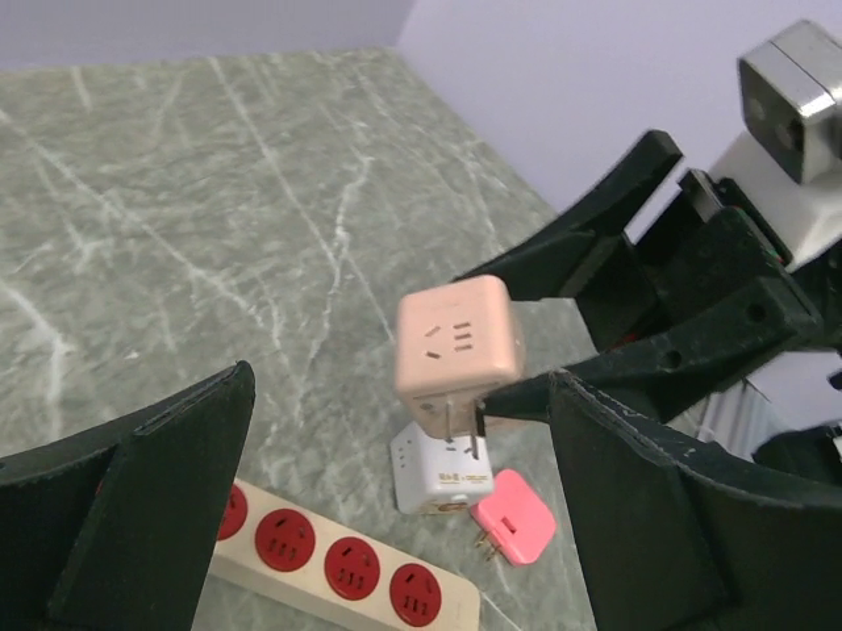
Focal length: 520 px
Question: Find the left/right offset of the power strip located at (279, 551) relative to the tips of the gripper. Answer in inches.
Answer: Left: 3.0 inches

